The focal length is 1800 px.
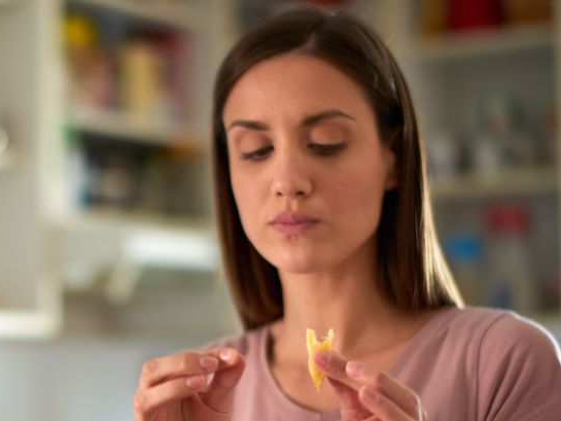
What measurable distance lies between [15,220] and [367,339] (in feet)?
7.09

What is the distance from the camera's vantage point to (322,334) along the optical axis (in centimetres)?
190

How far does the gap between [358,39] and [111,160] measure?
2.60 m

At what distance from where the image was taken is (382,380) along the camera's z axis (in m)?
1.47

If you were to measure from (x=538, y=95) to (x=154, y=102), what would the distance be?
3.40 feet

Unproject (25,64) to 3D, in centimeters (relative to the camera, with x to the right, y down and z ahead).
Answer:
(-56, -32, 395)

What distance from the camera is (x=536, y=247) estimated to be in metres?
4.70

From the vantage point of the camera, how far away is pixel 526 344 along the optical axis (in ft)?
5.58

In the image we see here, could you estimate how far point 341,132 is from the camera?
1.78 meters

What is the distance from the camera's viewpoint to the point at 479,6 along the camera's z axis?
4639 millimetres

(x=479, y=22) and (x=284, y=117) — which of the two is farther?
(x=479, y=22)

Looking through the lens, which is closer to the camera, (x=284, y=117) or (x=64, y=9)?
(x=284, y=117)

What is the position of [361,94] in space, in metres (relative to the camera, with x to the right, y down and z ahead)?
(0.08, -0.12, 1.82)

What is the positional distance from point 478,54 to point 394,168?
282 centimetres

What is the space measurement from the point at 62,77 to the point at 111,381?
0.88 m

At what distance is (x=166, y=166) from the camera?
15.1 ft

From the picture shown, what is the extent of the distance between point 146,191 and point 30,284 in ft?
2.31

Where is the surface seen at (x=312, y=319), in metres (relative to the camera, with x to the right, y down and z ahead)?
(0.03, 0.12, 1.90)

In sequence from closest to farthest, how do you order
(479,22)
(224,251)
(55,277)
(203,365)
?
(203,365) < (224,251) < (55,277) < (479,22)

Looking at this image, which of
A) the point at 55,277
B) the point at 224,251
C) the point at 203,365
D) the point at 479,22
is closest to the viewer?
the point at 203,365

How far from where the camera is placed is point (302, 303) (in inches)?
74.9

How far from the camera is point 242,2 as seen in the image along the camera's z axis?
4.81 metres

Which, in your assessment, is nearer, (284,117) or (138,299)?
(284,117)
